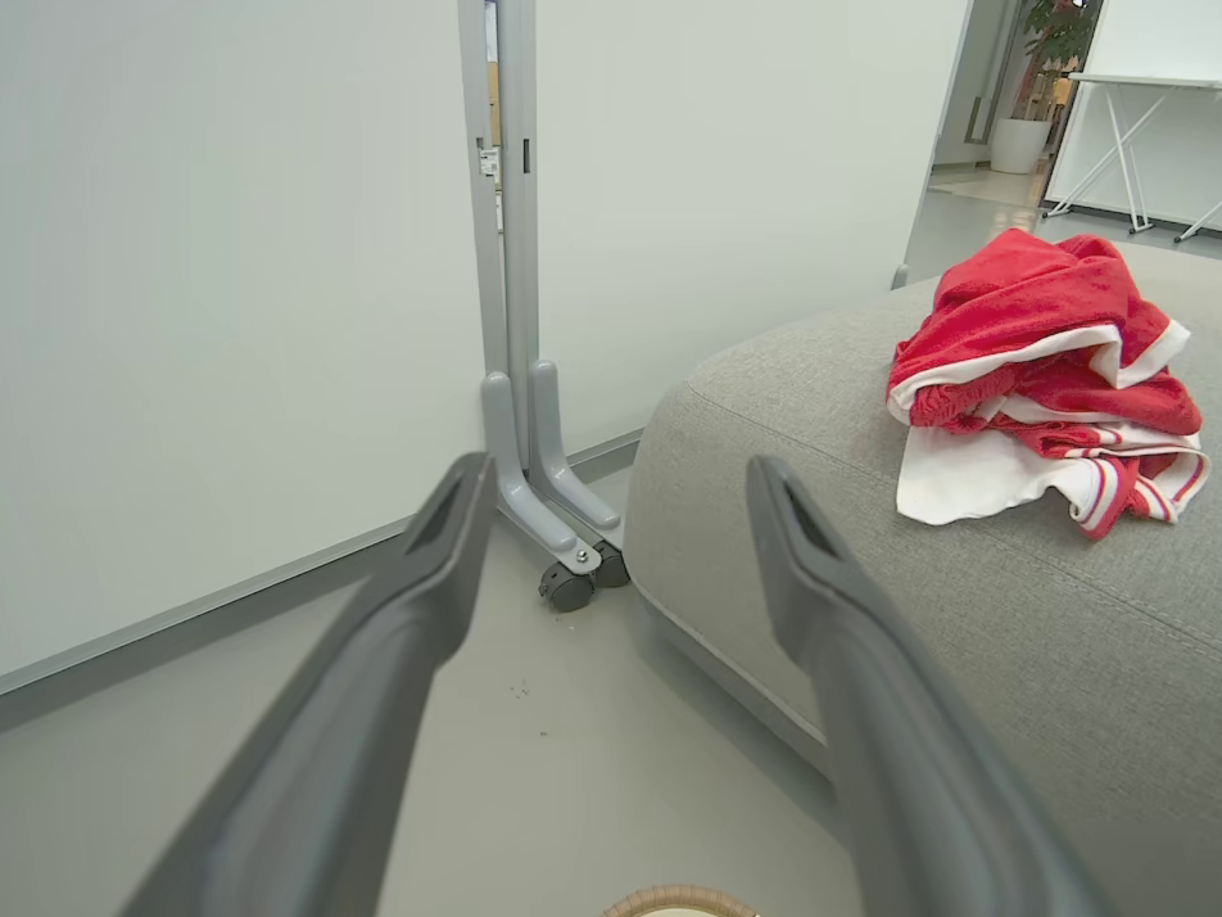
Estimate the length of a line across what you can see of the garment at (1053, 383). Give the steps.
True size ~ 17.7 cm
Endpoints: (890, 371), (1187, 394)
Apparent size = sqrt((1187 - 890)**2 + (394 - 371)**2) = 298 px
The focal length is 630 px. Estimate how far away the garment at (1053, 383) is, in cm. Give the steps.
Distance = focal length * true size / apparent size = 630 * 17.7 / 298 = 37.4 cm
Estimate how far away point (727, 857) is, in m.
0.518
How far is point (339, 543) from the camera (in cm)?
72.7
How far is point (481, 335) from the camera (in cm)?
74.1
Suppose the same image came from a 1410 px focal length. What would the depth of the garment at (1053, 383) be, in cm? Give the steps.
Distance = focal length * true size / apparent size = 1410 * 17.7 / 298 = 83.7 cm
